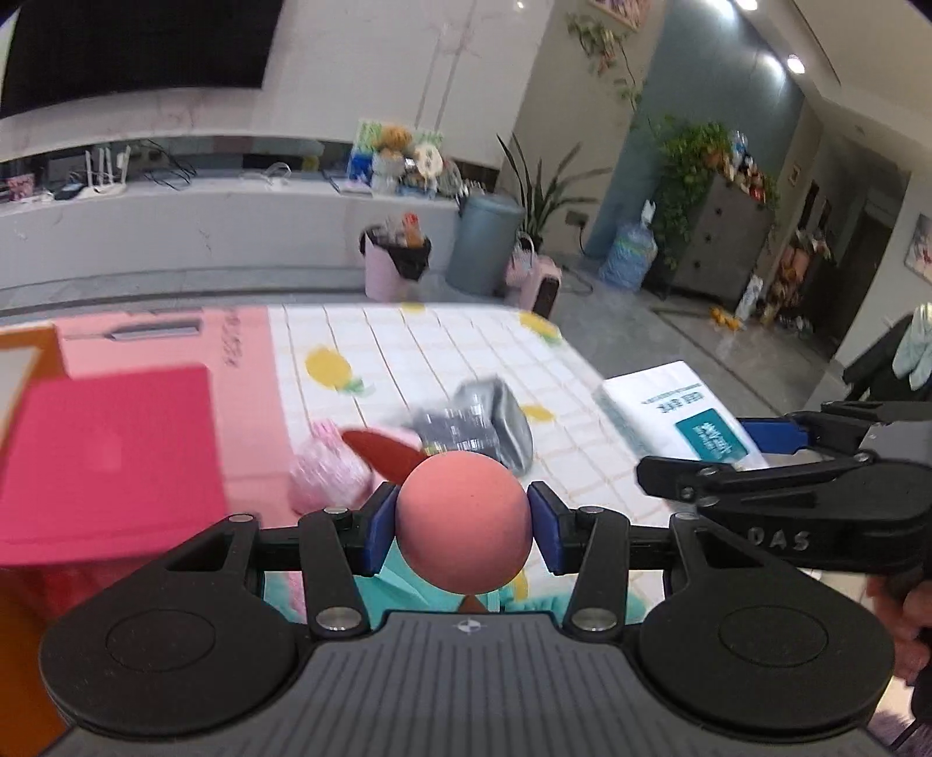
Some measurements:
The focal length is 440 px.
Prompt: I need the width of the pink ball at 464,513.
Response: Approximately 4.0cm

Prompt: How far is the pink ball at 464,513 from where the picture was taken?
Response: Approximately 12.1cm

